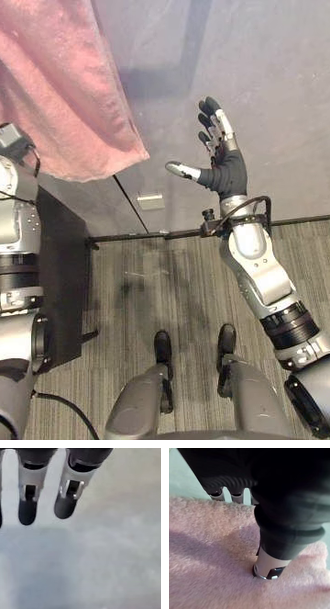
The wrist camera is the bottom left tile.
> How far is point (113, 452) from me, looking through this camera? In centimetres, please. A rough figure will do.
30
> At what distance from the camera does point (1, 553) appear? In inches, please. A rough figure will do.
11
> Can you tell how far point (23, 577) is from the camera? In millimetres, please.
280
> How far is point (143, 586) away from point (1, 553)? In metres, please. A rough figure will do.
0.18
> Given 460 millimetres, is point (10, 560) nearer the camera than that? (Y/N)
Y
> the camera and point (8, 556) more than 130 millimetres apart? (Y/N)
Y
